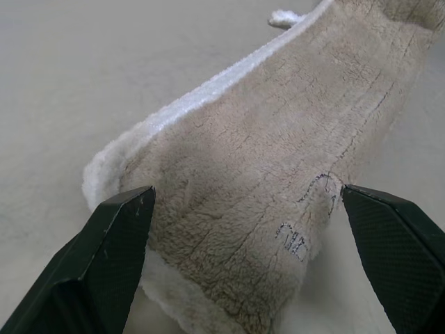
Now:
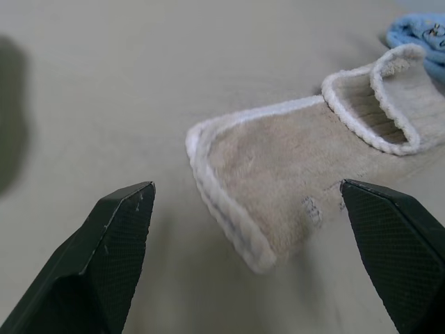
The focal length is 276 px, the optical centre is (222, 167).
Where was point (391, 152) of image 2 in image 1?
[365, 104]
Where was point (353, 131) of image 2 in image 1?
[312, 89]
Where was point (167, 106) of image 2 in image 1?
[46, 138]
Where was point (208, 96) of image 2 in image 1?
[106, 100]
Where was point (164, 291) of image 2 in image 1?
out of view
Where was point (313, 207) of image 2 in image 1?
[294, 234]
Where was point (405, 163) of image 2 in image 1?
[385, 113]
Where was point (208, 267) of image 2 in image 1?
out of view
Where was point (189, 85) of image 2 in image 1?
[75, 92]
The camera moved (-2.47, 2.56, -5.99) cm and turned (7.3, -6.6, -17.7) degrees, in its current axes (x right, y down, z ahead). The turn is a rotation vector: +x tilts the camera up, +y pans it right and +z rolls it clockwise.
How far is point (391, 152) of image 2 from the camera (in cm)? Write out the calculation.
In image 1: (365, 104)
Lens distortion: small
With the camera's turn undone = (365, 104) rotated by (-7.3, 6.6, 17.7) degrees = (414, 190)
Disparity in y = 190 − 152 = 38 px
Pixels from centre = 190 − 167 = 23 px
Depth = (focal length × move down − pixels from centre × move ahead) ÷ disparity = (276 × 2.56 − 23 × (-5.99)) ÷ 38 = (706.56 − (-137.77)) ÷ 38 = 844.33 ÷ 38 = 22.2 cm
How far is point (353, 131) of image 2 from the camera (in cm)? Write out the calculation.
In image 1: (312, 89)
Lens distortion: small
With the camera's turn undone = (312, 89) rotated by (-7.3, 6.6, 17.7) degrees = (361, 159)
Disparity in y = 159 − 131 = 28 px
Pixels from centre = 159 − 167 = -8 px
Depth = (focal length × move down − pixels from centre × move ahead) ÷ disparity = (276 × 2.56 − (-8) × (-5.99)) ÷ 28 = (706.56 − 47.92) ÷ 28 = 658.64 ÷ 28 = 23.5 cm
